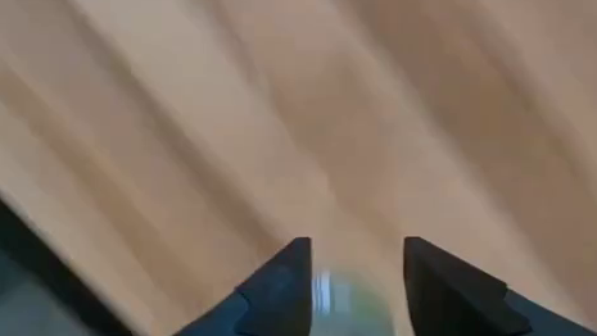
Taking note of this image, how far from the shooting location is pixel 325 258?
0.204 meters

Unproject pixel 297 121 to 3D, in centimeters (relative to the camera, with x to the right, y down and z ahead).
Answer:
(0.0, -2.1, 19.1)

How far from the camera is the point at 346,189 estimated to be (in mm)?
195

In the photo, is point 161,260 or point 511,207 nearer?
point 511,207

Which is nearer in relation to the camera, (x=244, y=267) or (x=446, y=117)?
(x=446, y=117)

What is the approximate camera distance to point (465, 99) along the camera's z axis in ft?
0.591

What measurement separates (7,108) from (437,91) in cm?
20.0

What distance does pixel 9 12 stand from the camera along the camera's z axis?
19.5 centimetres

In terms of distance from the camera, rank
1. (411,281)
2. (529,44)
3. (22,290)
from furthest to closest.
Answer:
(22,290)
(529,44)
(411,281)

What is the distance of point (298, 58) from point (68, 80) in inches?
4.20

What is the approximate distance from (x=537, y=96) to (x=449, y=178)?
0.051 metres

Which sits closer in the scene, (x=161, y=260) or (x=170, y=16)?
(x=170, y=16)

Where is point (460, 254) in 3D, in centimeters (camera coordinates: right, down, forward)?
(7.8, 4.2, 19.6)

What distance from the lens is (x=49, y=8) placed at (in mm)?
192

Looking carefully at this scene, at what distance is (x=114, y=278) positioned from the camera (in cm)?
21.9

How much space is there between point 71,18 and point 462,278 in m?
0.195

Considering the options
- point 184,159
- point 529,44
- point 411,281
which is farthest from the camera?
point 184,159

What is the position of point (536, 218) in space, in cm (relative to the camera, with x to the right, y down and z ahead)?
(11.1, 2.4, 18.8)

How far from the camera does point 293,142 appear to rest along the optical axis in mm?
193

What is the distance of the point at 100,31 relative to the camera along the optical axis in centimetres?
19.2

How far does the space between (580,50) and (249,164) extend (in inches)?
6.01

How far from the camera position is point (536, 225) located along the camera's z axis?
0.188m

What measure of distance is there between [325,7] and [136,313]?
0.180 m
